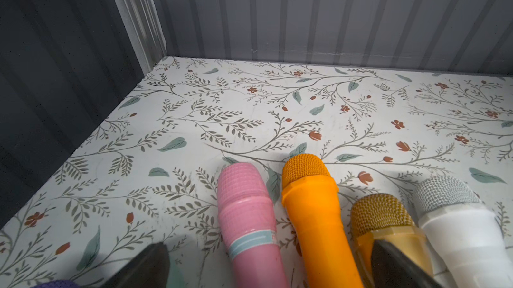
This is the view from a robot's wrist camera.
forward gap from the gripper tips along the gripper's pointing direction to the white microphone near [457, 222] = 5 centimeters
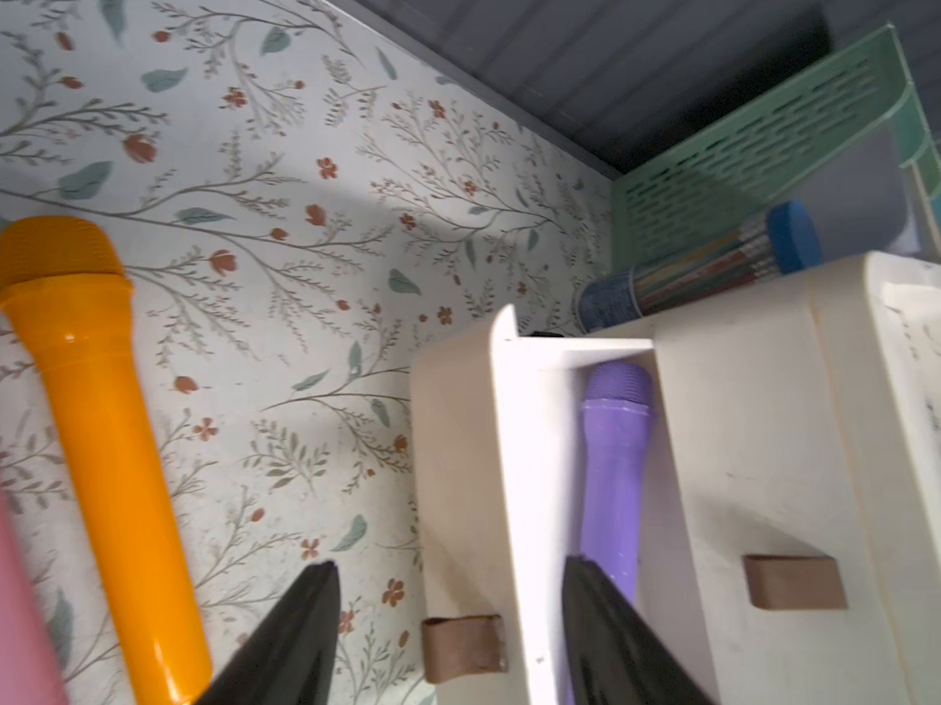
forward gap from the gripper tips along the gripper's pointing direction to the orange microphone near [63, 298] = 11 centimeters
